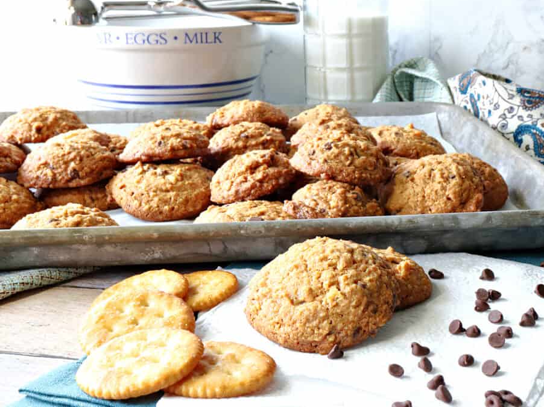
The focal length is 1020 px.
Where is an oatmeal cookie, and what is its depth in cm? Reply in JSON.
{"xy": [322, 295], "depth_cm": 39.3}
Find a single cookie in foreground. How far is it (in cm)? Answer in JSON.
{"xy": [139, 363], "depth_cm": 36.5}
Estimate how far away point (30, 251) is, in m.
0.450
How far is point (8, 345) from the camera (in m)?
0.402
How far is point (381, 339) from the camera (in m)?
0.396
